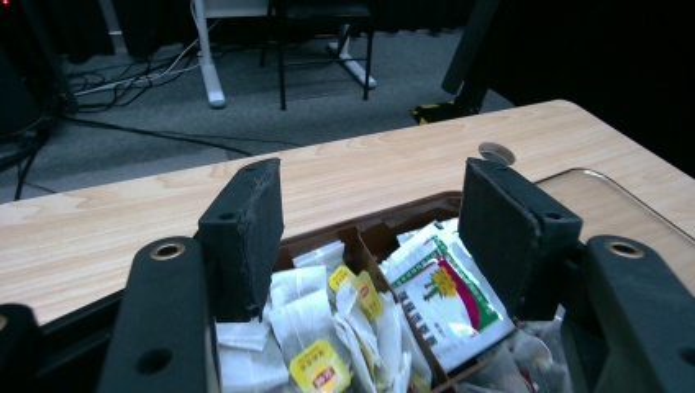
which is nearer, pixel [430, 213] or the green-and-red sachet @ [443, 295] The green-and-red sachet @ [443, 295].
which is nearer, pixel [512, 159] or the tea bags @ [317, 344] The tea bags @ [317, 344].
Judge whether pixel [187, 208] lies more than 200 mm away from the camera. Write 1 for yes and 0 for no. 1
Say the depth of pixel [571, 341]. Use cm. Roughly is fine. Somewhere near 7 cm.
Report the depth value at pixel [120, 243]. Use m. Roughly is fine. Looks like 0.31 m.
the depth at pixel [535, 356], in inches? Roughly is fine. 9 in or so.
